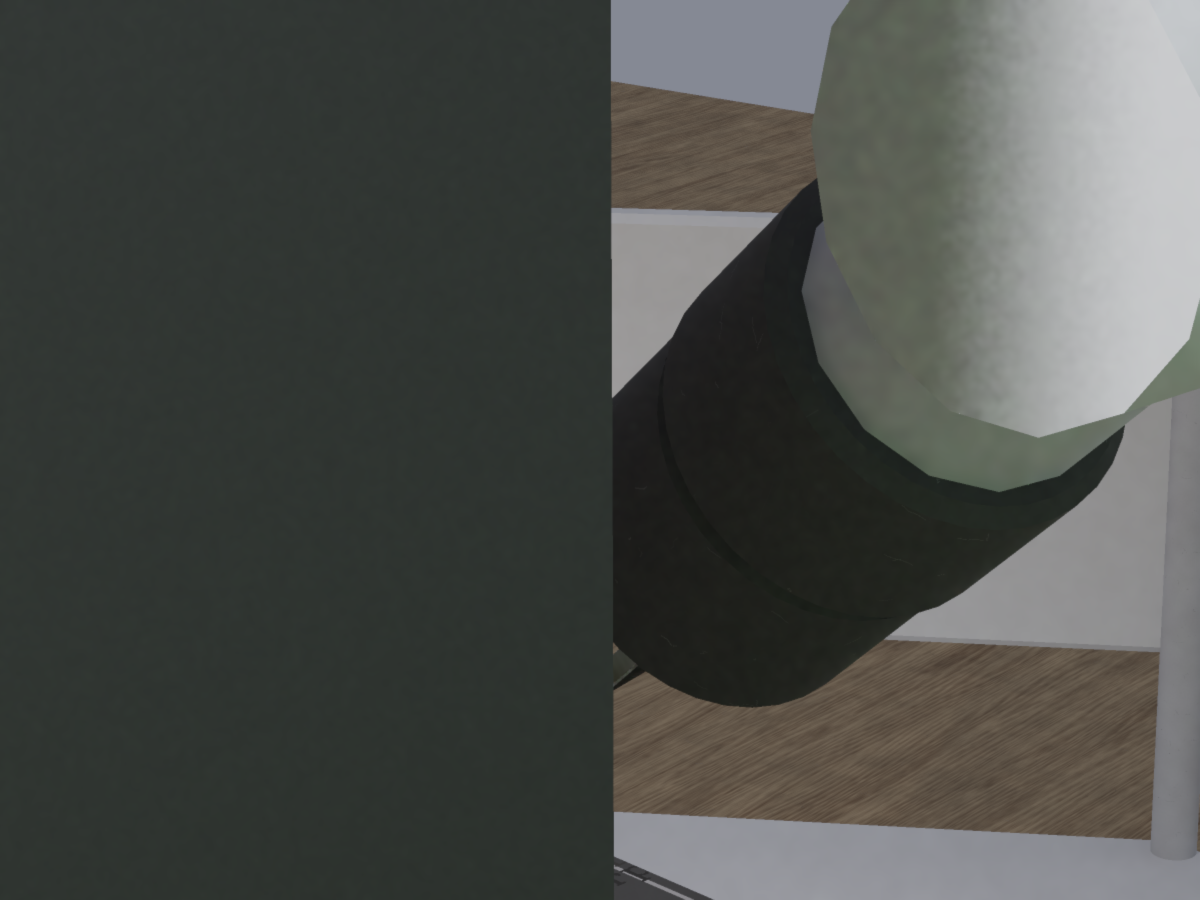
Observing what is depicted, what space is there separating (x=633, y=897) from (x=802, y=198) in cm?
36.5

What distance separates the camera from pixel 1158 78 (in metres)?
0.50

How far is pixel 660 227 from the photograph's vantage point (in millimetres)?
2081

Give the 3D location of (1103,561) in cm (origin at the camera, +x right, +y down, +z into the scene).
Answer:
(30.0, 6.7, 210.7)

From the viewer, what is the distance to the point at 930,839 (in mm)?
2176

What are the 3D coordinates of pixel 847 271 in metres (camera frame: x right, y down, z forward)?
(0.039, -0.028, 0.554)

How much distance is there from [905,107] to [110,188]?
0.654ft

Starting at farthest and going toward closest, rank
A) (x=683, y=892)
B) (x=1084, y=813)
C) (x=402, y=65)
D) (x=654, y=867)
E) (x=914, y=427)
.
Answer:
(x=1084, y=813)
(x=654, y=867)
(x=683, y=892)
(x=914, y=427)
(x=402, y=65)

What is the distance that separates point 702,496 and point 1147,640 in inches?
60.35

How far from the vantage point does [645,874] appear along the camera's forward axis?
0.95m

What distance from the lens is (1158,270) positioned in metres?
0.51

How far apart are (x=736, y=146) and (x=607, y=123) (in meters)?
5.59

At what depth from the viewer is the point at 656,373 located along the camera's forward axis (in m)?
0.64

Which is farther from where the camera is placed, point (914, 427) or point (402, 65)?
point (914, 427)

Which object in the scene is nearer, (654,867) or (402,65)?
(402,65)

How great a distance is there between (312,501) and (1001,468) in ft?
0.74

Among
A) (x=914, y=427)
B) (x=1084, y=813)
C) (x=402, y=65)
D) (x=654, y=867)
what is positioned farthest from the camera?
(x=1084, y=813)

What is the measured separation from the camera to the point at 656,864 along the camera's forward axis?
2.14 metres

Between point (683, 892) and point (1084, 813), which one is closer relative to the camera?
point (683, 892)

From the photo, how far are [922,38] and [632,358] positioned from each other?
1.58 metres

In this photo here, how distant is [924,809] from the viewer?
3.35 m

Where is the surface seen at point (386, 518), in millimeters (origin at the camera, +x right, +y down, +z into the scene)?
(-24, 8, 391)

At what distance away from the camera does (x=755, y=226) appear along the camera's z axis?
2.07 m
